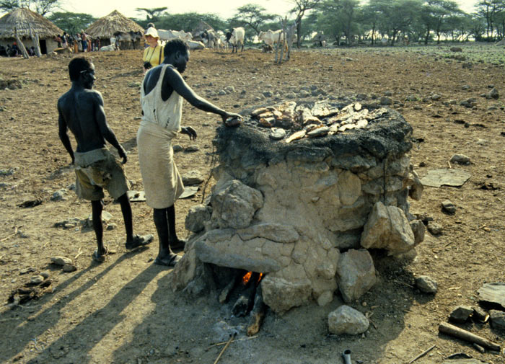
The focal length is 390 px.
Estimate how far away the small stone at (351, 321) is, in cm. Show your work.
Endpoints: (327, 321), (369, 321)
True span ≈ 28.6 cm
Apparent span = 369 − 327 = 42 px
Depth = focal length × true span ÷ apparent span = 390 × 28.6 ÷ 42 = 265.6 cm
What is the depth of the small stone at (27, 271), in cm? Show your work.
Endpoints: (19, 272), (36, 269)
True span ≈ 15.6 cm
Apparent span = √((36 − 19)² + (272 − 269)²) = 17 px
Depth = focal length × true span ÷ apparent span = 390 × 15.6 ÷ 17 = 357.9 cm
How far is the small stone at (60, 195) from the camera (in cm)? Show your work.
Endpoints: (50, 196), (68, 194)
True span ≈ 23.0 cm
Apparent span = √((68 − 50)² + (196 − 194)²) = 18 px
Depth = focal length × true span ÷ apparent span = 390 × 23.0 ÷ 18 = 498.3 cm
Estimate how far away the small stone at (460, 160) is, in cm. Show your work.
Endpoints: (450, 158), (471, 162)
True span ≈ 30.6 cm
Apparent span = √((471 − 450)² + (162 − 158)²) = 21 px
Depth = focal length × true span ÷ apparent span = 390 × 30.6 ÷ 21 = 568.3 cm
